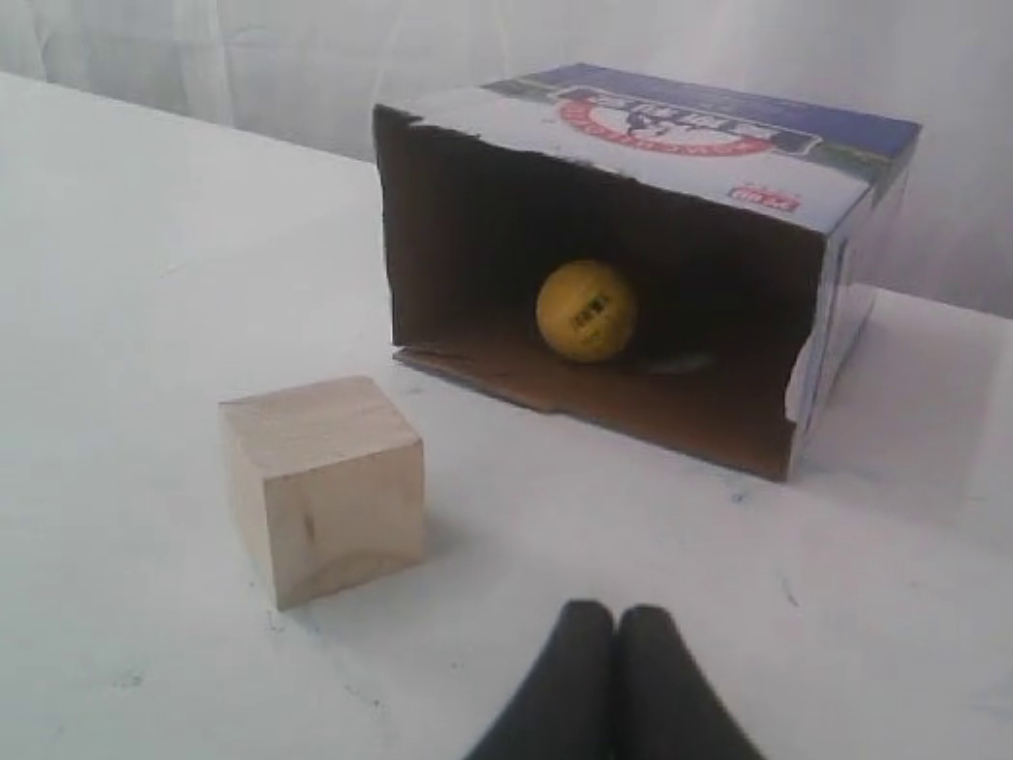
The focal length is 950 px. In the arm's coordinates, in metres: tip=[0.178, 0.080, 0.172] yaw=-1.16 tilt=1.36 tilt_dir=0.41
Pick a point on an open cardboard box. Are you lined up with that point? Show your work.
Open cardboard box: at (834, 291)
Going straight down, the gripper lands: below the image
Error right in the image ≈ 0.106 m
Error up in the image ≈ 0.323 m
Image right, in the arm's axes = (cos(yaw), sin(yaw)) = (cos(-1.16), sin(-1.16)) = (0.399, -0.917)
Image up, in the arm's axes = (-sin(yaw), cos(yaw)) = (0.917, 0.399)
Move = error right · image right + error up · image up = 0.106 · (0.399, -0.917) + 0.323 · (0.917, 0.399) = (0.338, 0.032) m
Goal = tip + move = (0.178, 0.080) + (0.338, 0.032) = (0.516, 0.112) m
Distance to move = √(0.338² + 0.032²) = 0.340 m
Lined up (within 0.02 m)? 0.340 ≥ 0.02, so no
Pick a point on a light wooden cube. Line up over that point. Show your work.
Light wooden cube: at (321, 490)
Going straight down, the gripper lands: below the image
Error right in the image ≈ -0.104 m
Error up in the image ≈ 0.200 m
Image right, in the arm's axes = (cos(yaw), sin(yaw)) = (cos(-1.16), sin(-1.16)) = (0.399, -0.917)
Image up, in the arm's axes = (-sin(yaw), cos(yaw)) = (0.917, 0.399)
Move = error right · image right + error up · image up = -0.104 · (0.399, -0.917) + 0.200 · (0.917, 0.399) = (0.142, 0.175) m
Goal = tip + move = (0.178, 0.080) + (0.142, 0.175) = (0.320, 0.255) m
Distance to move = √(0.142² + 0.175²) = 0.225 m
Lined up already (within 0.02 m)? 0.225 ≥ 0.02, so no
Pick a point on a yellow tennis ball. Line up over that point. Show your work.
Yellow tennis ball: at (586, 314)
Going straight down, the gripper lands: below the image
Error right in the image ≈ -0.010 m
Error up in the image ≈ 0.388 m
Image right, in the arm's axes = (cos(yaw), sin(yaw)) = (cos(-1.16), sin(-1.16)) = (0.399, -0.917)
Image up, in the arm's axes = (-sin(yaw), cos(yaw)) = (0.917, 0.399)
Move = error right · image right + error up · image up = -0.010 · (0.399, -0.917) + 0.388 · (0.917, 0.399) = (0.352, 0.164) m
Goal = tip + move = (0.178, 0.080) + (0.352, 0.164) = (0.530, 0.244) m
Distance to move = √(0.352² + 0.164²) = 0.388 m
Lined up already (within 0.02 m)? 0.388 ≥ 0.02, so no
